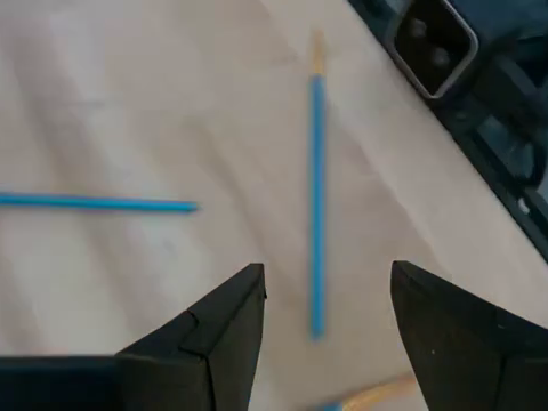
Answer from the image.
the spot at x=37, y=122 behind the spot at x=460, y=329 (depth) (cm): 13.9
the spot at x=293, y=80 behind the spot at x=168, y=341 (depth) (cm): 14.6
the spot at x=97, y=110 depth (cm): 20.7
